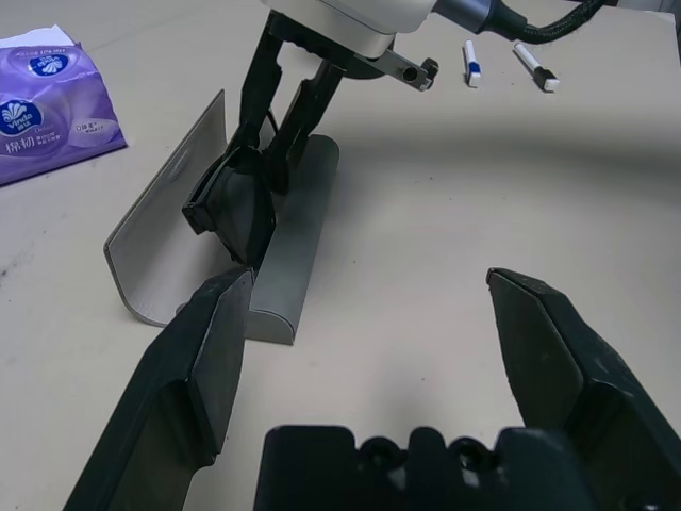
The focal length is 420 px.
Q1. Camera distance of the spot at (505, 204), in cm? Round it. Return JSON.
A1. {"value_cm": 28}

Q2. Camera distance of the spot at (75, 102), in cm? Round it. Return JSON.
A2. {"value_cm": 28}

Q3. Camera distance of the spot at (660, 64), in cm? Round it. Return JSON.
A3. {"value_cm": 45}

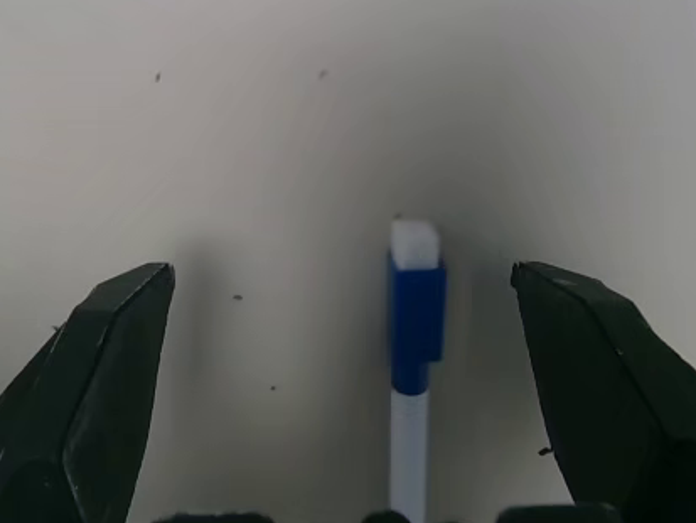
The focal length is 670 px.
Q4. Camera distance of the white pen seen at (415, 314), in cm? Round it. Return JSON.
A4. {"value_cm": 15}

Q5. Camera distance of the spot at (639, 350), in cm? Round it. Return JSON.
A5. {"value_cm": 10}

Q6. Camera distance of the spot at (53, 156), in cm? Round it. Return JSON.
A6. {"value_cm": 14}

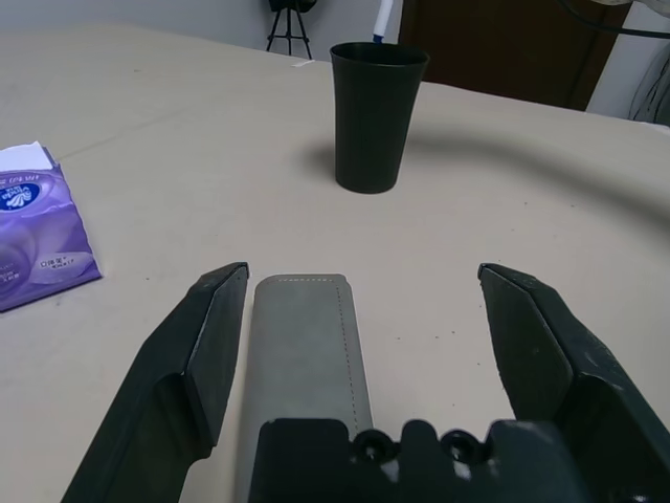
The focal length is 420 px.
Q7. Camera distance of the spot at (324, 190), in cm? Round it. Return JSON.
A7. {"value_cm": 38}

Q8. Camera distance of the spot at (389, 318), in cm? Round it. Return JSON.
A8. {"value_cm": 26}

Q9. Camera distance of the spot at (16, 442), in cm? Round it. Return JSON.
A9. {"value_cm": 19}

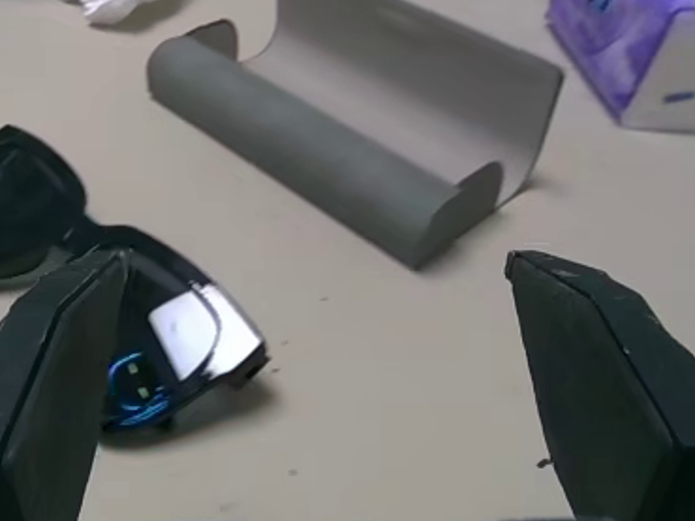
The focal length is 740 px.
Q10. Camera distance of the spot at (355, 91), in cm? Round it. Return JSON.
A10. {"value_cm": 35}

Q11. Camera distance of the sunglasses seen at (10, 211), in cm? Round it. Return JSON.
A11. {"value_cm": 23}

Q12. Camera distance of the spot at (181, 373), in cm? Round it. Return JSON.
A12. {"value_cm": 20}

